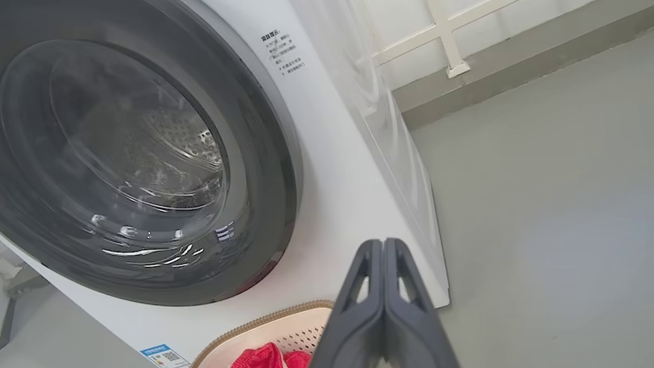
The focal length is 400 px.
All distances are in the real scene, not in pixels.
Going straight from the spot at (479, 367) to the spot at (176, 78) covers 51.3 cm.
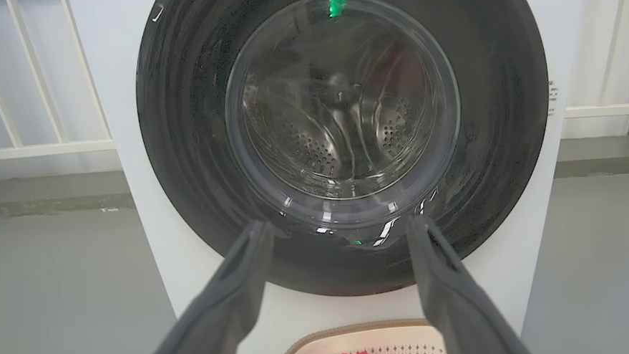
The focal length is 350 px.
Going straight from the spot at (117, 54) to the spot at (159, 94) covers 7.3 cm.
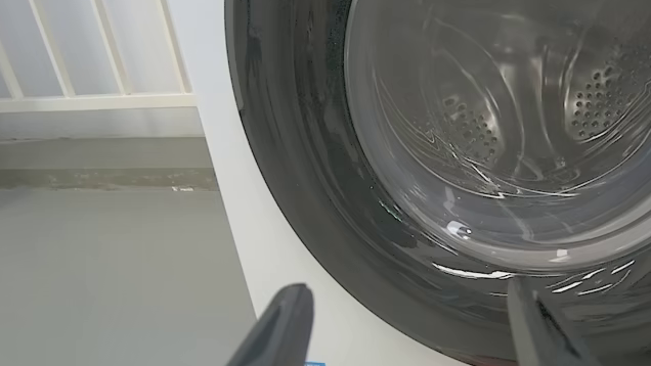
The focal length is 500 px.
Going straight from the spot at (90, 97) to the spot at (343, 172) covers 131.8 cm.
